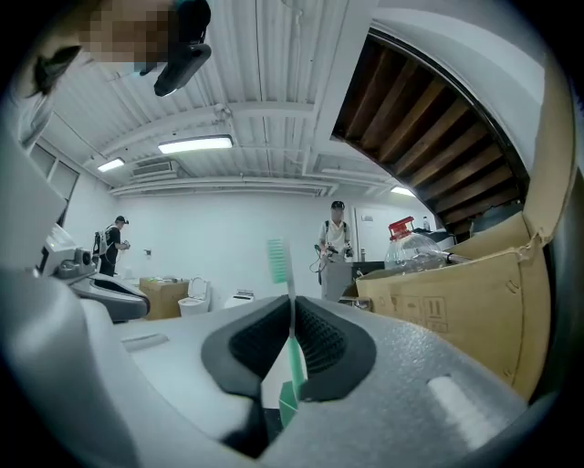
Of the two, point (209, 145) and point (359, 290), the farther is point (209, 145).
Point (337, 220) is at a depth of 1.68 m.
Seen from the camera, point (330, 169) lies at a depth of 2.03 m.
